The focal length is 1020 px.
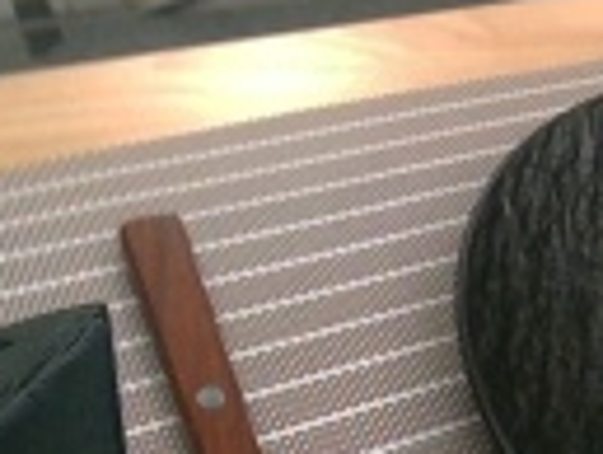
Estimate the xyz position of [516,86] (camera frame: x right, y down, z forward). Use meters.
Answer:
(0.073, -0.047, 0.340)

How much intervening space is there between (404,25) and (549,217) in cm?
15.3

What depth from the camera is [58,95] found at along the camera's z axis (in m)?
0.357

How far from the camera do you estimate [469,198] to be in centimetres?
29.7

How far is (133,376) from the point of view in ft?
0.814

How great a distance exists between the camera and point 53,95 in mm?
357

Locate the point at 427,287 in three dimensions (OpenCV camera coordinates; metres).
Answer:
(0.034, 0.016, 0.271)

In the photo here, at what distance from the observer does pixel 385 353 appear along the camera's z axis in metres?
0.255

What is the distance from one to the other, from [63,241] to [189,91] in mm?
98

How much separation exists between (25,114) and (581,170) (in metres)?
0.180

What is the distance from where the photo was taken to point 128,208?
11.45 inches

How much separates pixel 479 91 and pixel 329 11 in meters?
1.422

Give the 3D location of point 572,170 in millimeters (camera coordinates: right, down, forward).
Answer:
(75, -16, 274)

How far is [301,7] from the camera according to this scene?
172.8cm

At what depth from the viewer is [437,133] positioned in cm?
32.0

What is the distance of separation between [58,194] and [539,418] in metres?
0.149

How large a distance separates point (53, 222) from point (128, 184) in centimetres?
2.4

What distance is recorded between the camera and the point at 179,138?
31.4 cm
